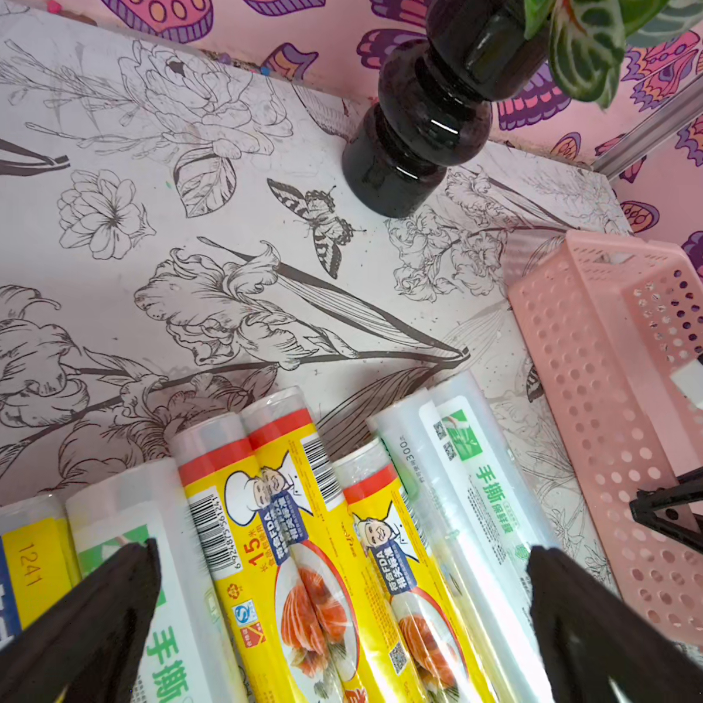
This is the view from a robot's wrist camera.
> Suppose you trimmed away the left half of the picture. Would most of the pink basket @ (645, 435) remain?
A) yes
B) no
A
> In which direction, left or right, would the pink basket @ (645, 435) travel across the frame if it were brought toward the middle?
A) left
B) right
A
